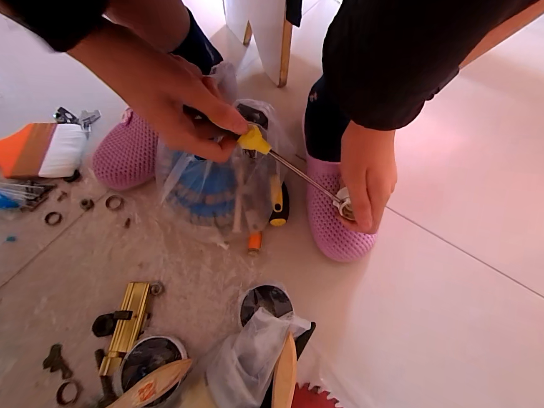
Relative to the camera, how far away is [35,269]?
11.75 inches

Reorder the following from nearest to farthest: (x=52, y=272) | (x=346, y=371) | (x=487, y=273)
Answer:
1. (x=346, y=371)
2. (x=52, y=272)
3. (x=487, y=273)

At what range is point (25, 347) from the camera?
263mm

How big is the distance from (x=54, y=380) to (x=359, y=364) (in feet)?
1.048

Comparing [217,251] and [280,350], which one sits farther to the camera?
[217,251]

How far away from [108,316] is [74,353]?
0.047m

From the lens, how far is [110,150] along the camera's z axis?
33.5 centimetres

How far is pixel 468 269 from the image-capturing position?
0.335m

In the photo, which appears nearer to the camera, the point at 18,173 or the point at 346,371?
the point at 346,371

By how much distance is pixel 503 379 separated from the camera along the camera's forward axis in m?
0.280

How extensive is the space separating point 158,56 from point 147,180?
197mm

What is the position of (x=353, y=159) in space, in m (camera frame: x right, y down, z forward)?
(0.081, -0.044, 0.249)

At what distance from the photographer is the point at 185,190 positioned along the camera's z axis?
29.1cm

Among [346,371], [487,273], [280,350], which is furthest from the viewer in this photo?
[487,273]

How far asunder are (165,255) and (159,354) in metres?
0.107

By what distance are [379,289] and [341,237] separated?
8.7 cm

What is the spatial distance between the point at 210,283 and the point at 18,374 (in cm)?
20.3

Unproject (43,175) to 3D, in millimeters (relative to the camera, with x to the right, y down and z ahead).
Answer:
(-316, -39, 345)

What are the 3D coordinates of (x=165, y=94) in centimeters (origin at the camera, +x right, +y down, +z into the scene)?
(-8.0, -8.3, 18.9)

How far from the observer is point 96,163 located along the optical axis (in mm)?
324

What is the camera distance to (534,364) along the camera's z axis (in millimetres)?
288

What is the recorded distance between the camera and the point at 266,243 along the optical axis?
0.325 meters
